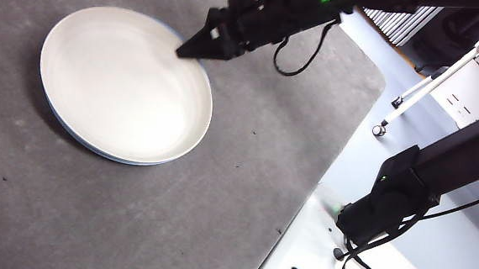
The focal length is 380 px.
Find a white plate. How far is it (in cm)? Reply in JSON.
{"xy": [122, 83], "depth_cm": 49.4}
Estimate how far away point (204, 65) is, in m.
0.607
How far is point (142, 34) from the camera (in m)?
0.534
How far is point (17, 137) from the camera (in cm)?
39.2
